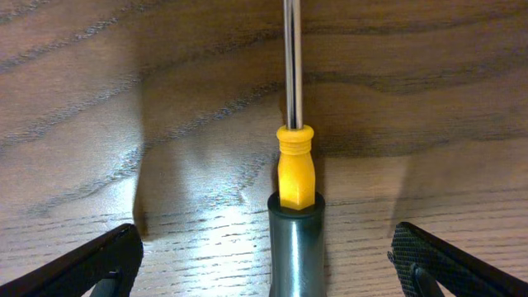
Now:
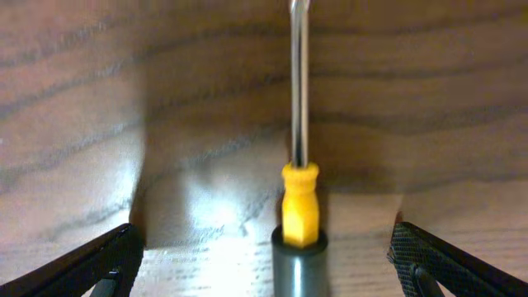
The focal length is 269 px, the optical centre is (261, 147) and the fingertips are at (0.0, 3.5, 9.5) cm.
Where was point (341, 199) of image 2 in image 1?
[338, 162]
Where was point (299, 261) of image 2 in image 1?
[296, 225]
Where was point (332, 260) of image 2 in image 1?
[330, 225]
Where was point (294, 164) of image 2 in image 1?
[288, 127]
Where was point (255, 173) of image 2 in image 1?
[249, 138]
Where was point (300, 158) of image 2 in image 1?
[295, 120]
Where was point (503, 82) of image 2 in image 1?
[504, 33]
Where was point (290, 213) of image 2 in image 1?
[286, 177]
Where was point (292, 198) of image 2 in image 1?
[287, 161]
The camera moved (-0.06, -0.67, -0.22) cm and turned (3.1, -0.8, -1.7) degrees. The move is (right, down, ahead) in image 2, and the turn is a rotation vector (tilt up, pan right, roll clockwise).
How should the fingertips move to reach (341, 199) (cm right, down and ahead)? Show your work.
Same point in image 1: (338, 162)
Lens distortion: small
Without the rotation = (338, 162) rotated by (-3.1, 0.8, 1.7) degrees = (342, 179)
Parallax in y = 179 - 199 = -20 px
Pixels from centre = 179 - 147 = 32 px
Depth = (focal length * move down - pixels from centre * move ahead) / parallax = (269 * (-0.67) - 32 * (-0.22)) / (-20) = (-180.23 - (-7.04)) / (-20) = -173.19 / (-20) = 8.7 cm
Right of the camera = (x - centre x) * depth / focal length = (341 - 261) * 8.7 / 269 = 2.6 cm
Down from the camera = (y - centre y) * depth / focal length = (199 - 147) * 8.7 / 269 = 1.7 cm
From the fingertips = (right, down, depth) - fingertips = (2.6, 1.7, 8.7) - (0.0, 3.5, 9.5) = (2.6, -1.8, -0.8) cm
Between the fingers? no
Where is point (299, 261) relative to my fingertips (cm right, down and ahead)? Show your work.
Same point in image 1: (296, 225)
Lens distortion: small
Without the rotation = (296, 225) rotated by (-3.1, 0.8, 1.7) degrees = (298, 242)
Parallax in y = 242 - 261 = -19 px
Pixels from centre = 242 - 147 = 95 px
Depth = (focal length * move down - pixels from centre * move ahead) / parallax = (269 * (-0.67) - 95 * (-0.22)) / (-19) = (-180.23 - (-20.9)) / (-19) = -159.33 / (-19) = 8.4 cm
Right of the camera = (x - centre x) * depth / focal length = (299 - 261) * 8.4 / 269 = 1.2 cm
Down from the camera = (y - centre y) * depth / focal length = (261 - 147) * 8.4 / 269 = 3.6 cm
From the fingertips = (right, down, depth) - fingertips = (1.2, 3.6, 8.4) - (0.0, 3.5, 9.5) = (1.2, 0.1, -1.1) cm
Between the fingers? yes
